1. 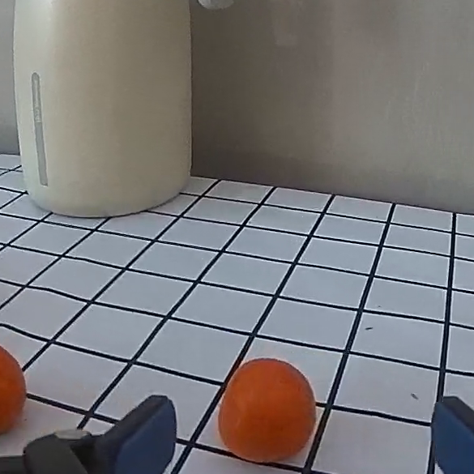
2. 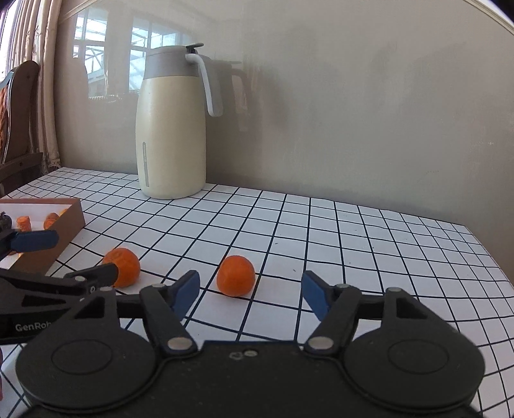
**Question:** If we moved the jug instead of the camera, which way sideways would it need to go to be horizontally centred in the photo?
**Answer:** Right.

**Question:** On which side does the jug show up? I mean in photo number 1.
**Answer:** Left.

